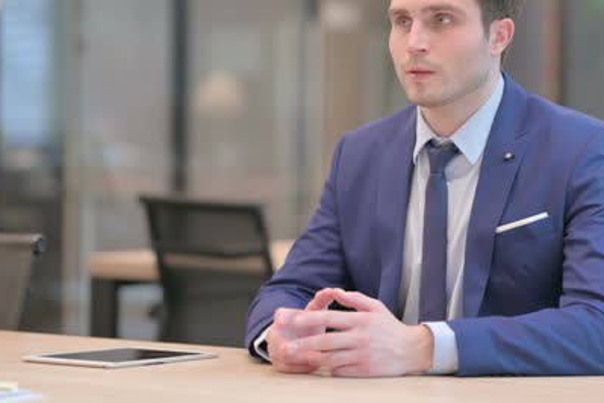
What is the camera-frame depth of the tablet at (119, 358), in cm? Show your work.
Edge pixels: (24, 360), (214, 355)
Real span across the line of sight ≈ 30.6 cm
Span in the image = √((214 − 24)² + (360 − 355)²) = 190 px
Focal length ≈ 1440 px
Distance from the camera = focal length × real span / span in the image = 1440 × 30.6 / 190 = 231.9 cm
